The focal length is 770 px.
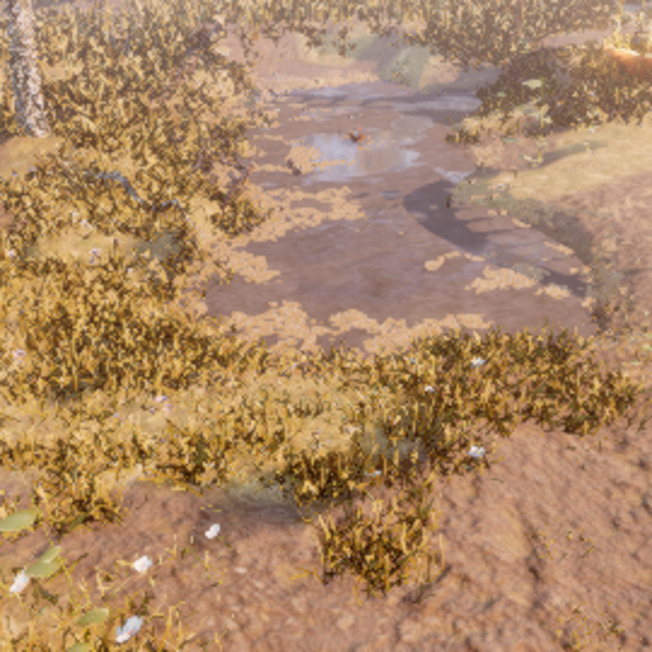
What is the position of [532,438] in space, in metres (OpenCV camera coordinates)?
(2.54, 1.40, 9.32)

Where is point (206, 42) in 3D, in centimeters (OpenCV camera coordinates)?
(-472, -1111, 3267)

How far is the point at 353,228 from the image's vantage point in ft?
58.9

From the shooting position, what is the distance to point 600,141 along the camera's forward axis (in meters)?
22.0

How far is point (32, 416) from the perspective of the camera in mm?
10538

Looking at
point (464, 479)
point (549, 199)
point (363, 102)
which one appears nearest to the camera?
point (464, 479)

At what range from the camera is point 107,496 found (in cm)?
801

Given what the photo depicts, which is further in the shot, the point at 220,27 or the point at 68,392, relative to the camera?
the point at 220,27

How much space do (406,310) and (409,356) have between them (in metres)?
1.96

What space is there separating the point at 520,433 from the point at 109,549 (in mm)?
4977

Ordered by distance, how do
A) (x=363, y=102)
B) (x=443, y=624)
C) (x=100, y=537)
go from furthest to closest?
(x=363, y=102), (x=100, y=537), (x=443, y=624)

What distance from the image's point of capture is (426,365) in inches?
401

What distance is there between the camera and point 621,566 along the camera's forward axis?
24.2ft

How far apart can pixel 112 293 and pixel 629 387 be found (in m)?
9.00

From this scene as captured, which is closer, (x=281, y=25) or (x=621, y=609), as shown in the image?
(x=621, y=609)

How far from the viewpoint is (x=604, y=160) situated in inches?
802

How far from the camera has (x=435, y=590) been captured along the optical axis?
702 centimetres

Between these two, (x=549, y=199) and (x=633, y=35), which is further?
(x=633, y=35)

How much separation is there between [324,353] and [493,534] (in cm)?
537

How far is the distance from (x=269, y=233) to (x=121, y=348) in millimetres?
6628

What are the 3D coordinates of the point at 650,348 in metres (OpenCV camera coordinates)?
(4.77, 0.38, 11.24)

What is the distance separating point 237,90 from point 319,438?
2427 centimetres

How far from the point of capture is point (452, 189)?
2022cm
